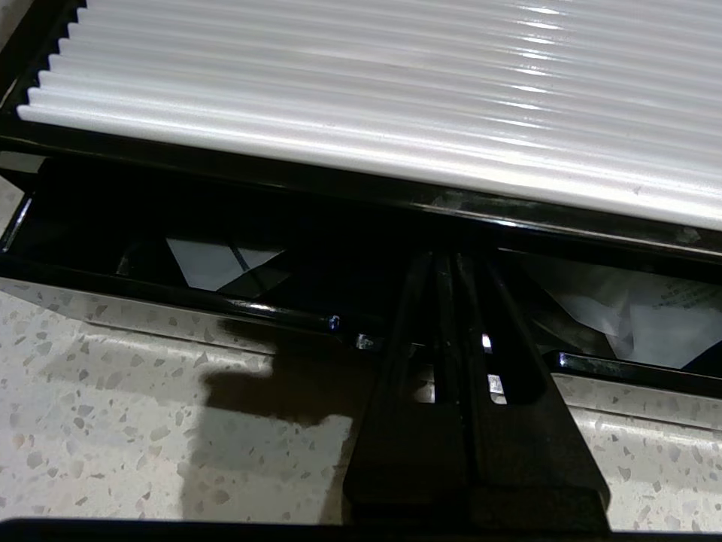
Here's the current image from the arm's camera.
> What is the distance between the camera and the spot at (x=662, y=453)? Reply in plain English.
From the viewpoint of this photo, the spot at (x=662, y=453) is 13.6cm away.
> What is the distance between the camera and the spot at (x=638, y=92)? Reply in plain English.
From the viewpoint of this photo, the spot at (x=638, y=92) is 10.3cm away.
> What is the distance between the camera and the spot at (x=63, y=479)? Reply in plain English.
From the viewpoint of this photo, the spot at (x=63, y=479) is 14.4cm away.
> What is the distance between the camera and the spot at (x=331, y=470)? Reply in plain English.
From the viewpoint of this photo, the spot at (x=331, y=470) is 14.1cm away.
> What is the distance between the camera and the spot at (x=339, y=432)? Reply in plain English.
From the viewpoint of this photo, the spot at (x=339, y=432) is 14.4cm away.
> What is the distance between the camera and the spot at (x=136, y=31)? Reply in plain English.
From the viewpoint of this photo, the spot at (x=136, y=31) is 11.5cm away.
